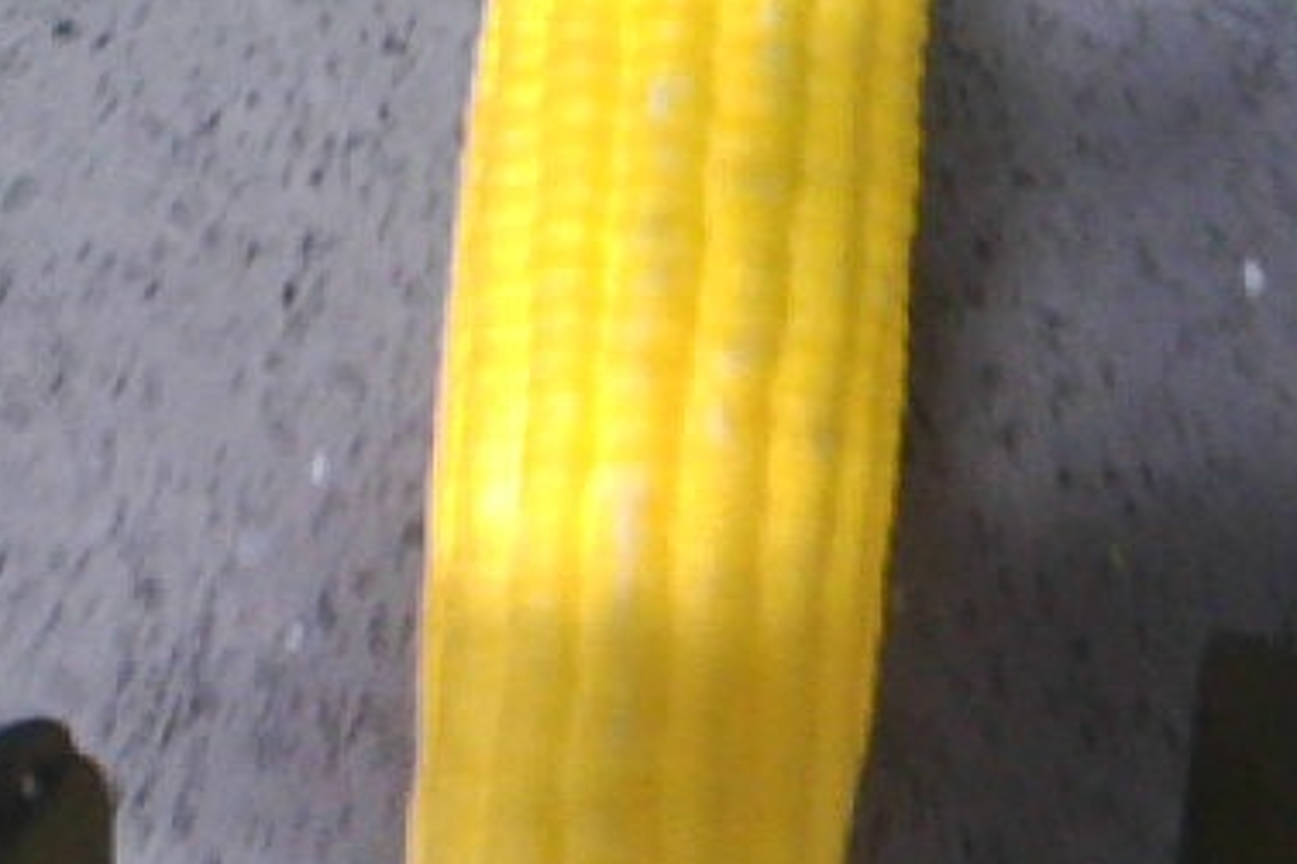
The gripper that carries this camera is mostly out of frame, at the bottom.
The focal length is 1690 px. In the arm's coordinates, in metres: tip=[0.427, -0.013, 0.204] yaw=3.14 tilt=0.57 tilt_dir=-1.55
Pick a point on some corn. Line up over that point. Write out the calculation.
Corn: pixel (676, 370)
Going straight down, the gripper lands at: (678, 806)
Offset right in the image ~ 0.001 m
Offset up in the image ~ 0.040 m
Image right, in the arm's axes = (cos(yaw), sin(yaw)) = (cos(3.14), sin(3.14)) = (-1.000, 0.002)
Image up, in the arm's axes = (-sin(yaw), cos(yaw)) = (-0.002, -1.000)
Move = offset right * image right + offset up * image up = 0.001 * (-1.000, 0.002) + 0.040 * (-0.002, -1.000) = (-0.001, -0.040) m
Target = tip + move = (0.427, -0.013) + (-0.001, -0.040) = (0.426, -0.053) m
Length of the move = sqrt((-0.001)**2 + (-0.040)**2) = 0.040 m
Lined up before moving (within 0.02 m)? 0.040 >= 0.02, so no
